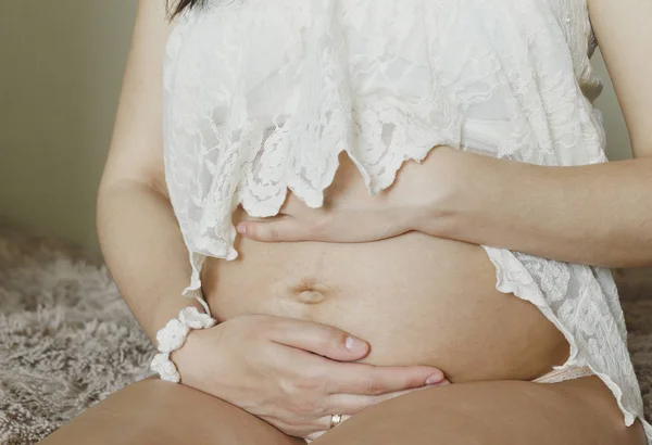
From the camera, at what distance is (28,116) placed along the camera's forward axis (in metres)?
2.02

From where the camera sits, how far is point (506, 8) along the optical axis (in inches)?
34.3

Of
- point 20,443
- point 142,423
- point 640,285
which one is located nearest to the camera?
point 142,423

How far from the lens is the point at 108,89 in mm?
2031

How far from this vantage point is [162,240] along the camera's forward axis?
1050 mm

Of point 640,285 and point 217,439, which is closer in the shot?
point 217,439

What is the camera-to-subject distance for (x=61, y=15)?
197 centimetres

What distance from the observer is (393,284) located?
2.71ft

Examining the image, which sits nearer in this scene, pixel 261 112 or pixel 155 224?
pixel 261 112

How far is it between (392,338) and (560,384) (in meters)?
0.17

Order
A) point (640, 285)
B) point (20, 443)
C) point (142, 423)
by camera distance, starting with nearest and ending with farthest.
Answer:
point (142, 423), point (20, 443), point (640, 285)

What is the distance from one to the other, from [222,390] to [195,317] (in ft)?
0.31

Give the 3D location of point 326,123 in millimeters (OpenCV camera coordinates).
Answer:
(1, -96, 813)

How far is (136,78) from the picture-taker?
1122 mm

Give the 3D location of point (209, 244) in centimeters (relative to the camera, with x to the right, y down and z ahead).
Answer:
(-12, 2, 88)

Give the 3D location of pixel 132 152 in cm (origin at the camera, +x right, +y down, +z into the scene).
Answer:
(-26, -9, 112)

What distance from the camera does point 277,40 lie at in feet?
2.94

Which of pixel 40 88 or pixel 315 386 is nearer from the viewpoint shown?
pixel 315 386

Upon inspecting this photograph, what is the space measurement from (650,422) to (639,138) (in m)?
0.41

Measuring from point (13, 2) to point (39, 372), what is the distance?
106cm

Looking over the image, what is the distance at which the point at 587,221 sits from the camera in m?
0.81

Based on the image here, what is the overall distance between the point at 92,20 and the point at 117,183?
1006 mm

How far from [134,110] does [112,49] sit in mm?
956
